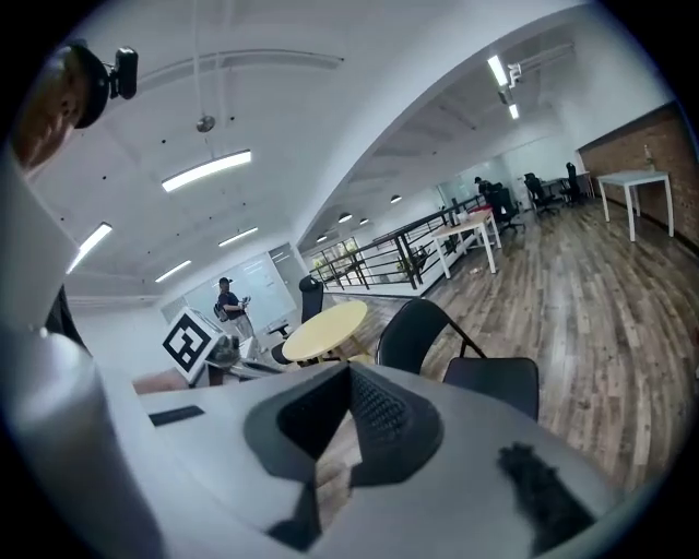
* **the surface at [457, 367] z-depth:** 0.64 m
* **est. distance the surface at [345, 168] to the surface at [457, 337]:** 2.66 m
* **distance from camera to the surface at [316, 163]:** 2.70 m
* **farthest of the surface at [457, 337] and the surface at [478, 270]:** The surface at [478, 270]
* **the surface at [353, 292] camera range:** 3.94 m
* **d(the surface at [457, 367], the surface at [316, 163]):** 3.58 m
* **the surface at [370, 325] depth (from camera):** 2.26 m
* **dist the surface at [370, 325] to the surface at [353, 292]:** 1.74 m
